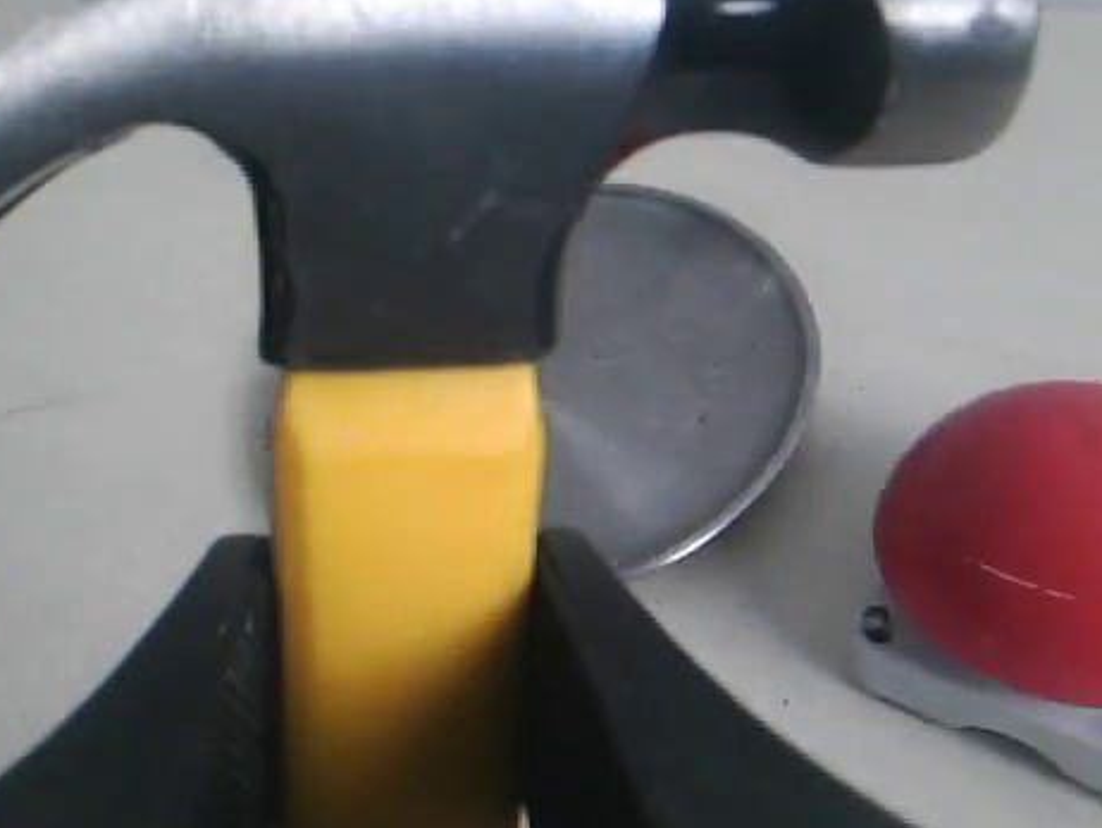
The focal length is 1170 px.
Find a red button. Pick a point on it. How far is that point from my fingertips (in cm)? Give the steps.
Where the fingertips would meet: pixel (399, 620), depth: about 12.0 cm
Red button: pixel (1031, 533), depth: about 27.9 cm
Forward = object depth - fingertip depth = 27.9 - 12.0 = 15.9 cm
Right of the fingertips: about 15.0 cm
Down from the fingertips: about 2.3 cm
Straight-line distance = sqrt(forward^2 + right^2 + down^2) = sqrt(15.9^2 + 15.0^2 + 2.3^2) = 22.0 cm
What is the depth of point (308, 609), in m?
0.103
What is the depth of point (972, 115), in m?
0.099
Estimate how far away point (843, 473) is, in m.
0.383
